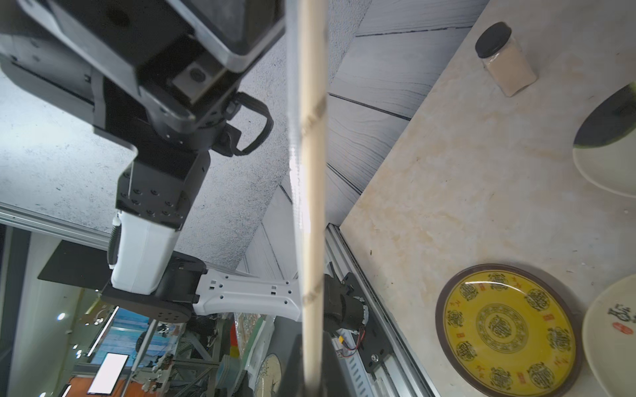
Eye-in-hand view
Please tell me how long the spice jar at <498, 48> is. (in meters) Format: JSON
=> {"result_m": 0.107}
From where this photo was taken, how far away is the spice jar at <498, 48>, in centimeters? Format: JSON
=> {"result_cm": 33.0}
